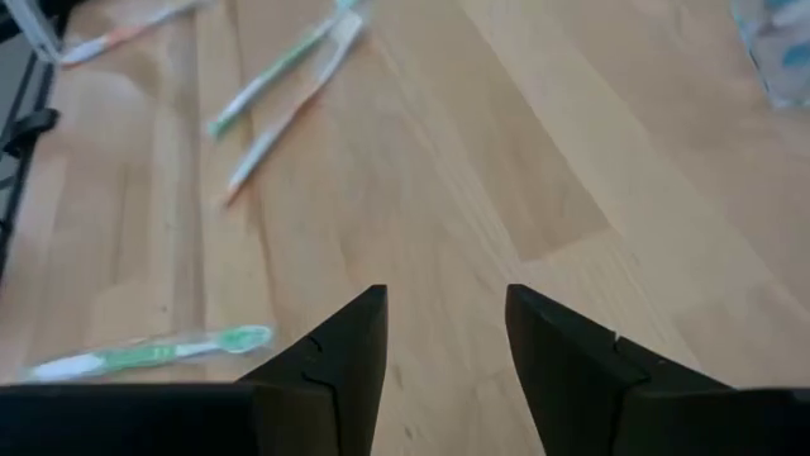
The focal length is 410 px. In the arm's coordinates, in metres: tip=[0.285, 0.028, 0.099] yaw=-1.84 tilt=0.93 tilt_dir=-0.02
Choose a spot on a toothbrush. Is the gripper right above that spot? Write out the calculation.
Toothbrush: pixel (241, 340)
Where the gripper would land: (496, 373)
Gap right in the image ≈ -0.135 m
Gap up in the image ≈ 0.023 m
Image right, in the arm's axes = (cos(yaw), sin(yaw)) = (cos(-1.84), sin(-1.84)) = (-0.266, -0.964)
Image up, in the arm's axes = (-sin(yaw), cos(yaw)) = (0.964, -0.266)
Move = gap right × image right + gap up × image up = -0.135 × (-0.266, -0.964) + 0.023 × (0.964, -0.266) = (0.058, 0.124) m
New position = tip + move = (0.285, 0.028) + (0.058, 0.124) = (0.343, 0.152) m
Distance to move = √(0.058² + 0.124²) = 0.137 m
Lined up (within 0.02 m)? 0.137 ≥ 0.02, so no
